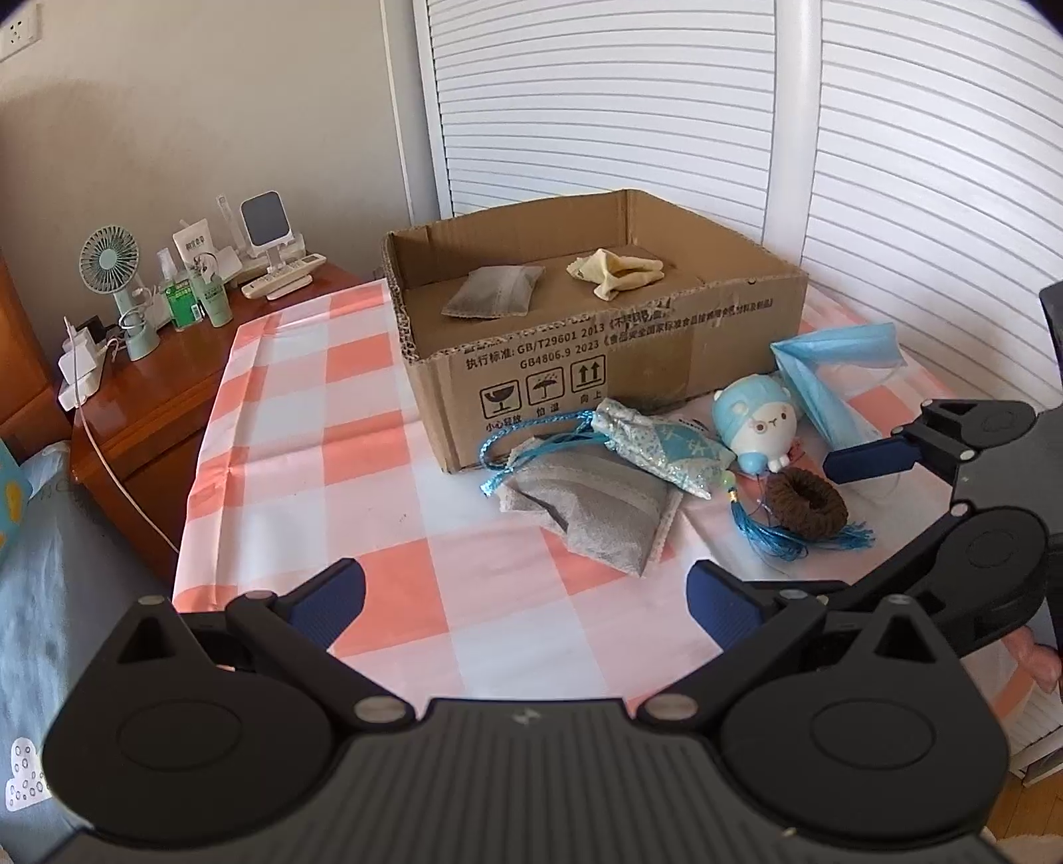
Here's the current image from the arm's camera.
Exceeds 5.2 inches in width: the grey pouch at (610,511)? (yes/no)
no

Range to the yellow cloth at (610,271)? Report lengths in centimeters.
Maybe 36.8 centimeters.

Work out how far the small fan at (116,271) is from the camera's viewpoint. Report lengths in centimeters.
Approximately 50.4 centimeters.

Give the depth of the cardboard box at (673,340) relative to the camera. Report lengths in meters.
I'd estimate 0.264 meters.

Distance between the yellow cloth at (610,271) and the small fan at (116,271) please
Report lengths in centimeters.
I'd say 68.8 centimeters.

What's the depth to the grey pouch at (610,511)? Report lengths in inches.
About 8.8 inches.

